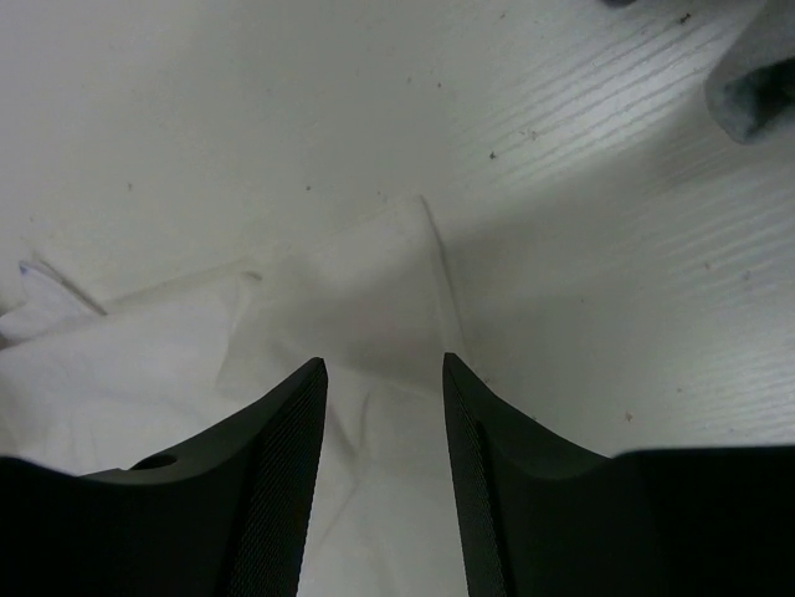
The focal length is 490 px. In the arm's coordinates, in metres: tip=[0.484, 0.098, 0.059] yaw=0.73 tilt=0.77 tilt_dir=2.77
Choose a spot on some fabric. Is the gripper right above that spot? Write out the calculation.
Fabric: at (360, 299)
Where the gripper would land: (423, 337)
Gap right in the picture ≈ -0.025 m
Gap up in the picture ≈ 0.013 m
Picture right, in the arm's axes = (cos(yaw), sin(yaw)) = (cos(0.73), sin(0.73)) = (0.745, 0.667)
Picture up, in the arm's axes = (-sin(yaw), cos(yaw)) = (-0.667, 0.745)
Move = gap right * picture right + gap up * picture up = -0.025 * (0.745, 0.667) + 0.013 * (-0.667, 0.745) = (-0.027, -0.007) m
Goal = tip + move = (0.484, 0.098) + (-0.027, -0.007) = (0.457, 0.091) m
Distance to move = sqrt((-0.027)^2 + (-0.007)^2) = 0.028 m
Lined up (within 0.02 m)? 0.028 >= 0.02, so no
